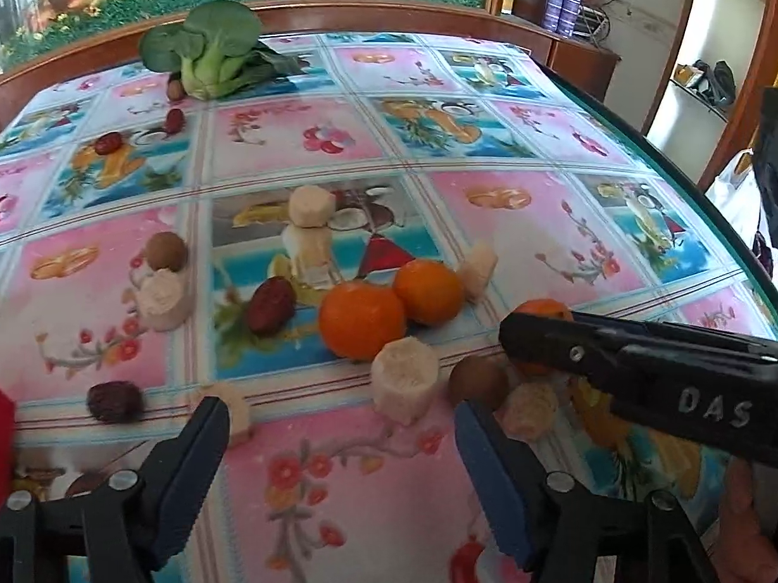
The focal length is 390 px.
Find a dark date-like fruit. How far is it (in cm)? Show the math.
Location: (272, 305)
Edges: (251, 331), (290, 283)
Apparent size = sqrt((290 - 251)^2 + (331 - 283)^2) = 62 px
True size: about 2.8 cm
Depth = focal length * true size / apparent size = 390 * 2.8 / 62 = 17.6 cm
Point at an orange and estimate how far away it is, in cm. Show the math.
Location: (360, 319)
Edges: (318, 318), (405, 323)
Apparent size = sqrt((405 - 318)^2 + (323 - 318)^2) = 87 px
True size: about 3.5 cm
Depth = focal length * true size / apparent size = 390 * 3.5 / 87 = 15.7 cm
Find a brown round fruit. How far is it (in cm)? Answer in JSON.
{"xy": [166, 250], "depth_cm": 18.2}
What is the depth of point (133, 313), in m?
0.176
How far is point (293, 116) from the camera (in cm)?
30.8
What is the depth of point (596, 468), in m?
0.132
